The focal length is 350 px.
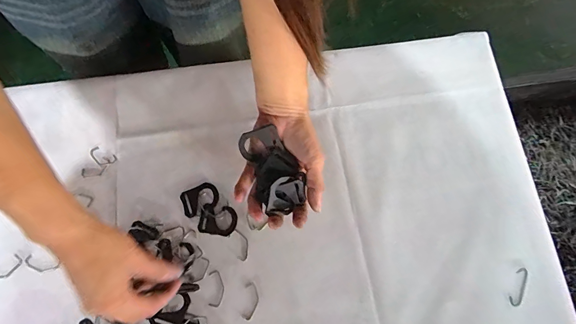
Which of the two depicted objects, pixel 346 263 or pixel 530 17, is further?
pixel 530 17

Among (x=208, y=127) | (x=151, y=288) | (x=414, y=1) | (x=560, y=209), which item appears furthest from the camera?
(x=414, y=1)

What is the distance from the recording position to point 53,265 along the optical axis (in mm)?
406

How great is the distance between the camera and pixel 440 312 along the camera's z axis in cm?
38.7

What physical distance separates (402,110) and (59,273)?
0.456 m

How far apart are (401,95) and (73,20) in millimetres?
413

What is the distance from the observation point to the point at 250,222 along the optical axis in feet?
1.363

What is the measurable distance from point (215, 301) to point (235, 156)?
16.9 centimetres

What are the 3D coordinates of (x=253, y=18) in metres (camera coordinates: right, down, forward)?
(-0.032, -0.132, 0.322)

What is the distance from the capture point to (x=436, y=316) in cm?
38.7

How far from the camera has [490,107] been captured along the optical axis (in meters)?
0.455

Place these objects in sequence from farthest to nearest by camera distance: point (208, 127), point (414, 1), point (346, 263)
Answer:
point (414, 1), point (208, 127), point (346, 263)

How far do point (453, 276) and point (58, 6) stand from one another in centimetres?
53.5

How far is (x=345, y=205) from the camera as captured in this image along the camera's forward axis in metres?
0.423

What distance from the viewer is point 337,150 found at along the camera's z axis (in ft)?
1.443

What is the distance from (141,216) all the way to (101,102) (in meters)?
0.160

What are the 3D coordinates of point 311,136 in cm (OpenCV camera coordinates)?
(2.4, -2.7, 37.0)

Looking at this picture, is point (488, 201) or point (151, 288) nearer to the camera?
point (151, 288)

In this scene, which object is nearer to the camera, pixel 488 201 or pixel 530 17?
pixel 488 201

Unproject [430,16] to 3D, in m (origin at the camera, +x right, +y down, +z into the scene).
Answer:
(0.516, -0.526, 1.273)

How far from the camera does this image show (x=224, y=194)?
0.423m

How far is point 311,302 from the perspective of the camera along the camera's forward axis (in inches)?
15.47

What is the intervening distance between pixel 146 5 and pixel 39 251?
34.3 centimetres
